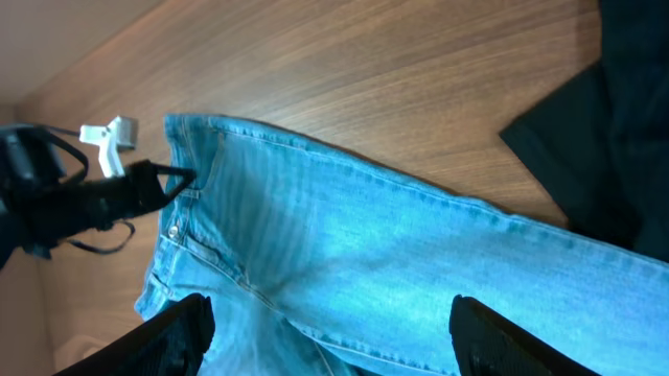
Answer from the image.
**Determine if the end effector, advanced 60cm along its pointing direction, would still be short of the denim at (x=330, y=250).
A: No
B: Yes**
A

